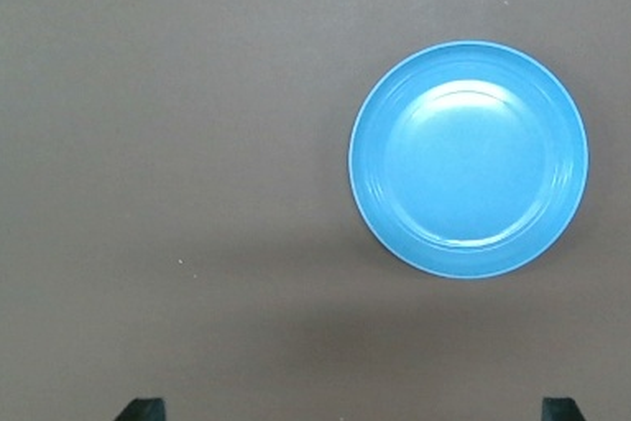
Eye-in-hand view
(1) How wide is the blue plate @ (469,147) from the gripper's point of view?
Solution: approx. 19.8 cm
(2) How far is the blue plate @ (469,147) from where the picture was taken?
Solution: approx. 54.6 cm
